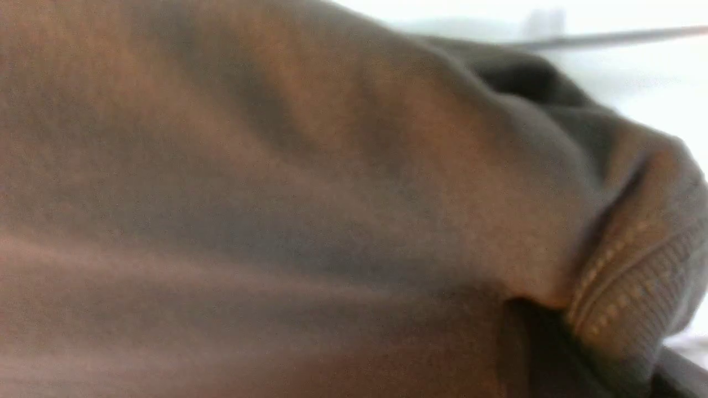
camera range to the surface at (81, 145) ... 11.4 centimeters
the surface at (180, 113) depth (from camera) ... 11.1 centimeters
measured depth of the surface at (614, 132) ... 9.9 centimeters
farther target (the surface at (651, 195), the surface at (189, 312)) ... the surface at (189, 312)
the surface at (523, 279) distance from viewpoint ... 10.3 centimeters
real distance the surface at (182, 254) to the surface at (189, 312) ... 1.6 centimeters
